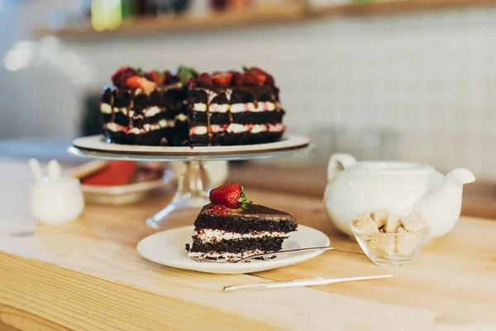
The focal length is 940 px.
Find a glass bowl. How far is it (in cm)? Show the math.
Position in the image: (390, 245)
Edge pixels: (359, 244), (422, 245)
Apparent size = √((422 - 359)² + (245 - 244)²) = 63 px
True size ≈ 6.7 cm
Depth = focal length · true size / apparent size = 940 · 6.7 / 63 = 100.0 cm
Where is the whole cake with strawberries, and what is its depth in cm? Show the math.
Position in the image: (191, 107)
Edge pixels: (100, 107), (283, 111)
Apparent size = √((283 - 100)² + (111 - 107)²) = 183 px
True size ≈ 25.3 cm
Depth = focal length · true size / apparent size = 940 · 25.3 / 183 = 130.0 cm
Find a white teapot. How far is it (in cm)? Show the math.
Position in the image: (393, 192)
Edge pixels: (326, 187), (461, 195)
Apparent size = √((461 - 326)² + (195 - 187)²) = 135 px
True size ≈ 15.4 cm
Depth = focal length · true size / apparent size = 940 · 15.4 / 135 = 107.2 cm
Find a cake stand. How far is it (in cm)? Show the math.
Position in the image: (192, 160)
Edge pixels: (69, 152), (309, 149)
Apparent size = √((309 - 69)² + (152 - 149)²) = 240 px
True size ≈ 30.6 cm
Depth = focal length · true size / apparent size = 940 · 30.6 / 240 = 119.8 cm
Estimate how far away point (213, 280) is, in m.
0.961
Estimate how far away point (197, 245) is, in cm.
100.6
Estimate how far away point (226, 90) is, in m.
1.280
